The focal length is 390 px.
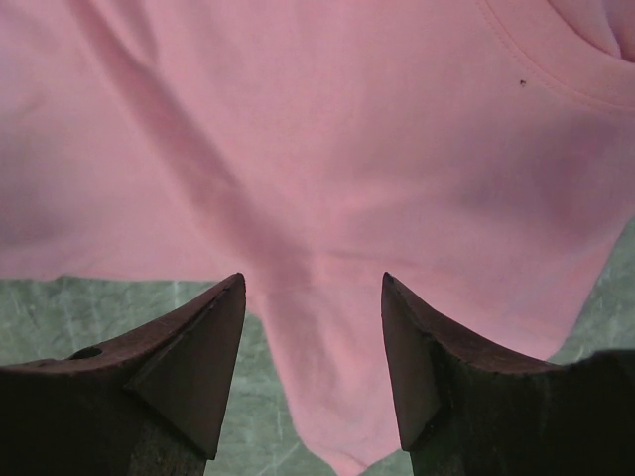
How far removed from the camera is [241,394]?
0.281m

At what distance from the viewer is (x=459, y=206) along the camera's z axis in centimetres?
18.1

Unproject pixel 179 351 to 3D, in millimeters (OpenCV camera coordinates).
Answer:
(-32, 25, 84)

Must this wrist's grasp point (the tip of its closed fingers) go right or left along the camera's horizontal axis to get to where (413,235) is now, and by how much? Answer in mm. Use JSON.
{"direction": "right", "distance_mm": 49}

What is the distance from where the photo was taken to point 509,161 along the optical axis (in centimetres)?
16.7

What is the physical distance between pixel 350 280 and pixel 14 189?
0.237m

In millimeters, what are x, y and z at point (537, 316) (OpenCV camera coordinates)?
(105, 40, 192)

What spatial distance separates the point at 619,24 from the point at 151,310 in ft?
0.963

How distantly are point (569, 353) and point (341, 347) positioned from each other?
0.121 metres

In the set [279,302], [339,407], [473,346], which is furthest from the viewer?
[339,407]

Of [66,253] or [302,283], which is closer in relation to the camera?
[302,283]

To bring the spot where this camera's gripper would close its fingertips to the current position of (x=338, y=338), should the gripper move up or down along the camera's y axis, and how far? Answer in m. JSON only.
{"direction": "down", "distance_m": 0.043}

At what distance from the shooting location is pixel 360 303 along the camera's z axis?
0.219 m

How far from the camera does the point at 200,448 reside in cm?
9.8

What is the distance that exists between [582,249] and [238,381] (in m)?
0.227

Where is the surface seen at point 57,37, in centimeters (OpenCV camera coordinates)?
(-14.3, -10.6, 20.5)

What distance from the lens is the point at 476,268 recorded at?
191 millimetres

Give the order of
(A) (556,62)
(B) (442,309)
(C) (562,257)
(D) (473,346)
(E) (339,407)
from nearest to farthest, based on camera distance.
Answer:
1. (D) (473,346)
2. (A) (556,62)
3. (C) (562,257)
4. (B) (442,309)
5. (E) (339,407)

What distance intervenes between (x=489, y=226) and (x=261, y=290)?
13.2 cm

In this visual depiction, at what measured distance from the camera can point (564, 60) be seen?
0.482ft

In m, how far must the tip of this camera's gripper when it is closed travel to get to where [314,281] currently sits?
0.073

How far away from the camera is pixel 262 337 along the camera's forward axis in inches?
9.91

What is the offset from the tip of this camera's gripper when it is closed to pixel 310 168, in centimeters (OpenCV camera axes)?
(-0.2, -5.2, 4.5)

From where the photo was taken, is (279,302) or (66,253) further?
(66,253)

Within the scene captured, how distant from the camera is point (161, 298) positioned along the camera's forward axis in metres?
0.264

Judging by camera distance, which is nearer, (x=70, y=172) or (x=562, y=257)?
(x=562, y=257)

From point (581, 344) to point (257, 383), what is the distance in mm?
198
